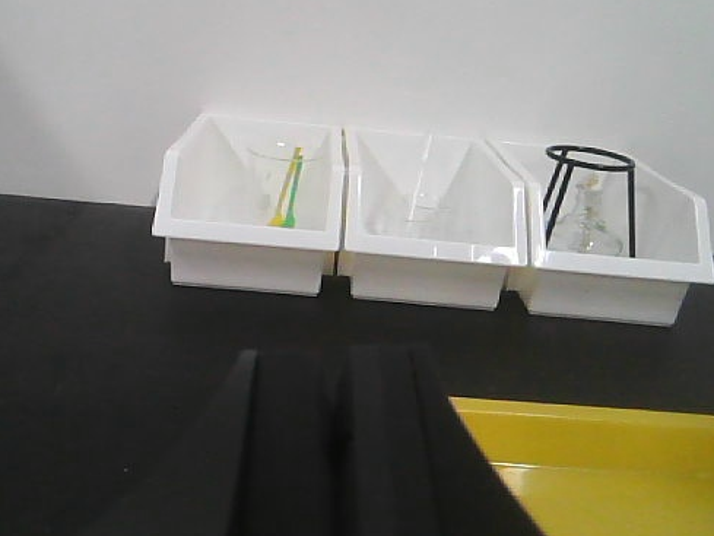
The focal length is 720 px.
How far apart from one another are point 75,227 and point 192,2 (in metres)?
0.261

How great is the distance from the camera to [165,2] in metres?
0.726

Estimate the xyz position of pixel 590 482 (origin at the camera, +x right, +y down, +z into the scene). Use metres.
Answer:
(0.135, 0.124, 0.437)

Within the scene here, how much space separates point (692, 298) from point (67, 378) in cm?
58.1

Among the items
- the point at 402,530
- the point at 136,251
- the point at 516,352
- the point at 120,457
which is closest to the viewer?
the point at 402,530

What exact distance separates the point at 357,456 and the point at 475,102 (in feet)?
2.429

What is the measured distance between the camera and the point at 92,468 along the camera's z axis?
0.400 meters

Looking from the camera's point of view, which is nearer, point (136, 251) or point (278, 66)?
point (136, 251)

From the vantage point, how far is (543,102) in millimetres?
790

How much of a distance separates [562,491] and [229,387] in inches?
14.54

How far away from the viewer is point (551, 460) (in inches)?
17.47

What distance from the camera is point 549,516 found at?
16.06 inches

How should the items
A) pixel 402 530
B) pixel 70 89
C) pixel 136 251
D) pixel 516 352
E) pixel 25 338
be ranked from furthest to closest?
pixel 70 89
pixel 136 251
pixel 516 352
pixel 25 338
pixel 402 530

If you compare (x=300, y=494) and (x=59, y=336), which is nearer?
(x=300, y=494)

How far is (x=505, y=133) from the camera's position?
802 millimetres

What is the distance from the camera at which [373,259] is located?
2.011 feet

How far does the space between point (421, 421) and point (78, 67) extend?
757mm

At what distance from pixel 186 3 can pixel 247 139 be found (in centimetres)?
15.3

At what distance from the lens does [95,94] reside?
759mm

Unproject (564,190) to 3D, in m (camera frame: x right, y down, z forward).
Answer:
(0.190, -0.072, 0.671)

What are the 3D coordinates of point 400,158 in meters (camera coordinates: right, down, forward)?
(0.048, -0.121, 0.795)

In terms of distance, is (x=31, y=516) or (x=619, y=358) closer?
(x=31, y=516)

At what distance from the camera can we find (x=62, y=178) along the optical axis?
79.2 centimetres
